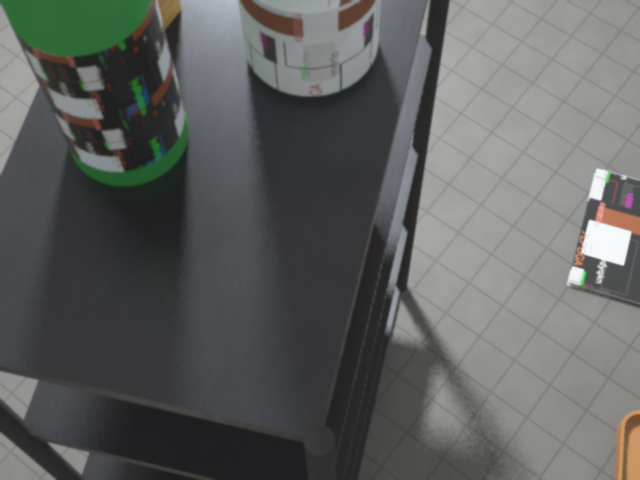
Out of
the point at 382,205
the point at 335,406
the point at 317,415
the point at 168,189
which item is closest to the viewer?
the point at 317,415

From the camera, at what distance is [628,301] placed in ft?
3.793

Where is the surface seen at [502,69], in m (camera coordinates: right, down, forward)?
(0.239, -0.223, 1.302)

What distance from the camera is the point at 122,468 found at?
76.3cm

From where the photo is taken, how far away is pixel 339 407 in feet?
2.039

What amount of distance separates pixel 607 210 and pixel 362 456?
1.383 feet

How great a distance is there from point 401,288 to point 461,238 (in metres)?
0.103

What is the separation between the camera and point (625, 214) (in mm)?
1195

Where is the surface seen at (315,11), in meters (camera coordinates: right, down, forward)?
(-0.002, -0.108, 0.469)

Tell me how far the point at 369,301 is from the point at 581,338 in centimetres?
55.9

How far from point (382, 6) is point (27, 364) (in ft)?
0.900

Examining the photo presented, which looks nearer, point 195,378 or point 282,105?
point 195,378

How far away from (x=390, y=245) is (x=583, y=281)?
40.5 centimetres

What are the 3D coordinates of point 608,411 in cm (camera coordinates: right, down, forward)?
(31.9, 19.0, 110.1)

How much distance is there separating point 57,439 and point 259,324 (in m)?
0.206

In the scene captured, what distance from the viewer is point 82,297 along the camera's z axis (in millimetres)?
490

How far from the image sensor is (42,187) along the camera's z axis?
517 mm

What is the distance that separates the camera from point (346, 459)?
76.2 centimetres

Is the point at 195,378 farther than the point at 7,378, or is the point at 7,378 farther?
the point at 7,378

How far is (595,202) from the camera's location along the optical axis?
1203 millimetres

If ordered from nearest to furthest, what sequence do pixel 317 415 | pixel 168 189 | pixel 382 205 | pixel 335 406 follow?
pixel 317 415
pixel 168 189
pixel 335 406
pixel 382 205

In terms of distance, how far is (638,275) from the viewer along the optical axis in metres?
1.160
